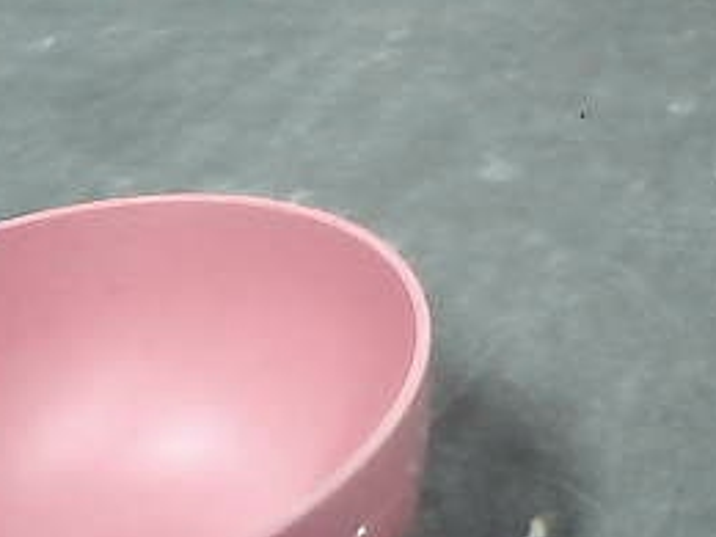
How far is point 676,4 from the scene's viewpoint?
0.61 metres

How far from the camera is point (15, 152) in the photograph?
546 mm

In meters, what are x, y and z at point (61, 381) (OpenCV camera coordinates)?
(-0.073, 0.028, 0.320)

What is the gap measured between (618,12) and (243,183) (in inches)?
8.80

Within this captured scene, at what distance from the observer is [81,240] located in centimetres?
32.1

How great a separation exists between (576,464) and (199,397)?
9.9 centimetres

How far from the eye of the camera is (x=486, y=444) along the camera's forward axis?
0.34 metres

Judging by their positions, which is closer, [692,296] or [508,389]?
[508,389]

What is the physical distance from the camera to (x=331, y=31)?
2.064 ft

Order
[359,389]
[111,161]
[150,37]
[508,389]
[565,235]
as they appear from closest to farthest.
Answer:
[359,389], [508,389], [565,235], [111,161], [150,37]

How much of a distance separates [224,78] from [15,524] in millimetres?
326

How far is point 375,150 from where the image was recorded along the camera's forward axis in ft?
1.66

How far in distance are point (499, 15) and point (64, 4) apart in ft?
0.80

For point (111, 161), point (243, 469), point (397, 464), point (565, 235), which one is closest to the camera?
point (397, 464)

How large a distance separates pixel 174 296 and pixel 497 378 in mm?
98

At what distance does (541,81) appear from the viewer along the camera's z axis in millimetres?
546

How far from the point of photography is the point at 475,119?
520mm

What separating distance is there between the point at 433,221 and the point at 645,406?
13.4 cm

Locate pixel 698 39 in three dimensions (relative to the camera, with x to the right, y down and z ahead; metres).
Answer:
(0.156, -0.106, 0.565)

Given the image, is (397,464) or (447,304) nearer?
(397,464)

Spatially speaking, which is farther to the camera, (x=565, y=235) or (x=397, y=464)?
(x=565, y=235)

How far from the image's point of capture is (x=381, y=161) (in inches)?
19.57

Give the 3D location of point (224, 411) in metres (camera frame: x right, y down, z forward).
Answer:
(-0.033, 0.036, 0.315)
